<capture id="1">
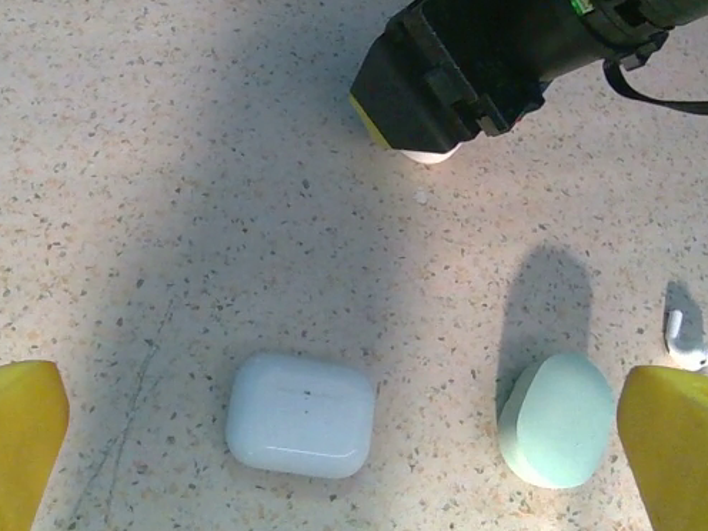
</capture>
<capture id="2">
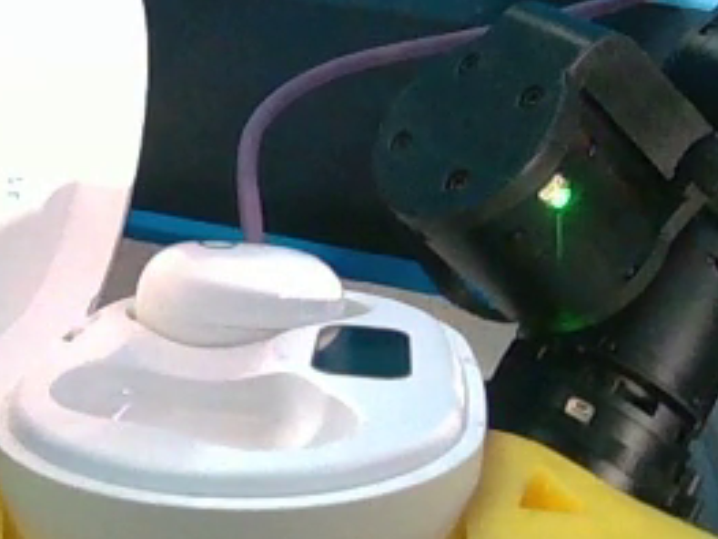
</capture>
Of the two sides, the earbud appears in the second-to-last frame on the right.
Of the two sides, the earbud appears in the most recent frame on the left.
